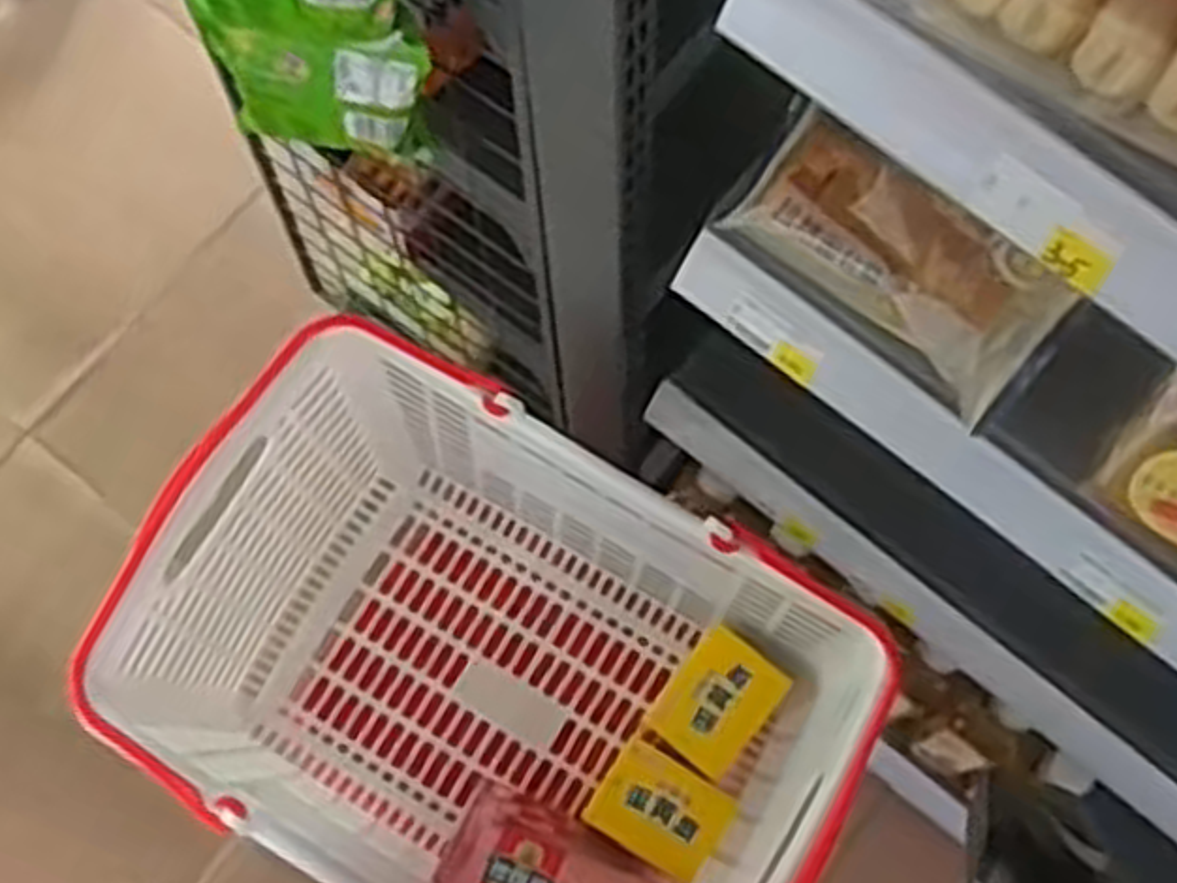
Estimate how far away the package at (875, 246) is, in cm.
71.7
